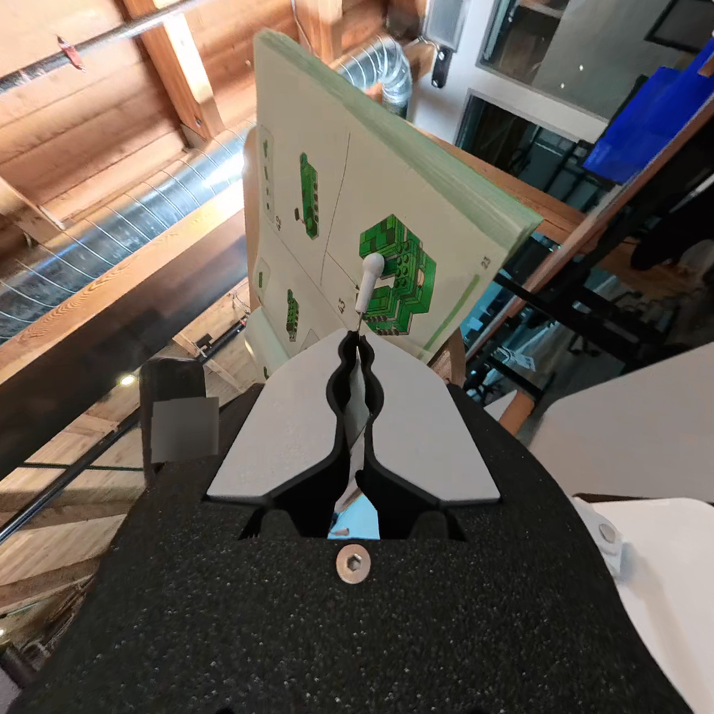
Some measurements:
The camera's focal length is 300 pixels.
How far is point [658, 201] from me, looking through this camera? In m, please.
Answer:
1.073
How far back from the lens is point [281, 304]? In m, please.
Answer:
0.239
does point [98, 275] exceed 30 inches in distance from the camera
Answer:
yes
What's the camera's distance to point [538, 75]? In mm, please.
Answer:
2704
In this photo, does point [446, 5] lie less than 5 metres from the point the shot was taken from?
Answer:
yes
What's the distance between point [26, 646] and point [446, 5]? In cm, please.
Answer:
970.8
